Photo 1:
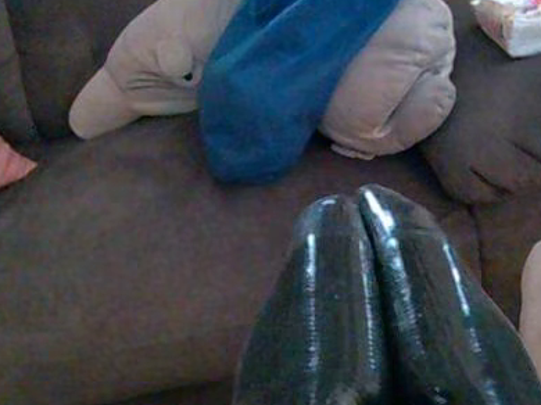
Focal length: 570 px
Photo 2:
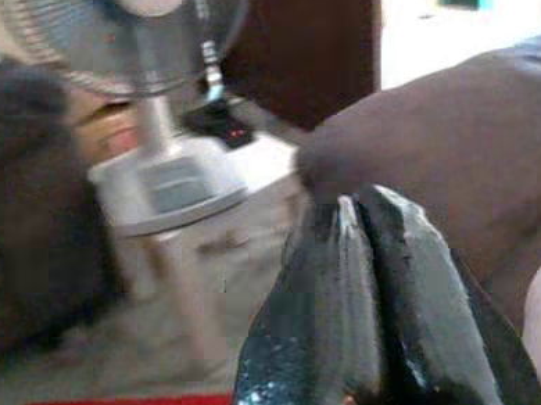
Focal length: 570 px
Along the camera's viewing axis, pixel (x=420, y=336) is six centimetres out.
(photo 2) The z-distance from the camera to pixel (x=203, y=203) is eighty-eight centimetres.
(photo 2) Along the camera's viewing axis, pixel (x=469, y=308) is seven centimetres out.
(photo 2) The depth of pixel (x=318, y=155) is sixty-five centimetres.
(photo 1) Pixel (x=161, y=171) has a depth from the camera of eighty centimetres.
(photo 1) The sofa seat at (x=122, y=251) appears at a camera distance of seventy-one centimetres.
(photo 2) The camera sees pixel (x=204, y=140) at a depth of one hundred two centimetres.
